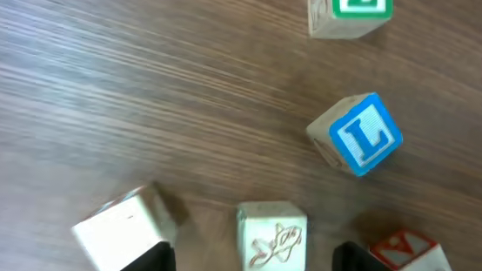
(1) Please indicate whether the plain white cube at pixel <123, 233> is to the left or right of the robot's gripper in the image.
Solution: Left.
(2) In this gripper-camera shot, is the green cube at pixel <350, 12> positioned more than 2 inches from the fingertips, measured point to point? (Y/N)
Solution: Y.
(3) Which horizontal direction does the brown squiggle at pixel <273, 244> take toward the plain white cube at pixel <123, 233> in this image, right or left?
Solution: Left.
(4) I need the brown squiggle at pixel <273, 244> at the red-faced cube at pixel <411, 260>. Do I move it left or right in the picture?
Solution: Right.
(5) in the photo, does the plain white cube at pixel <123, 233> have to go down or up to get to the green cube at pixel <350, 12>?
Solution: Up.
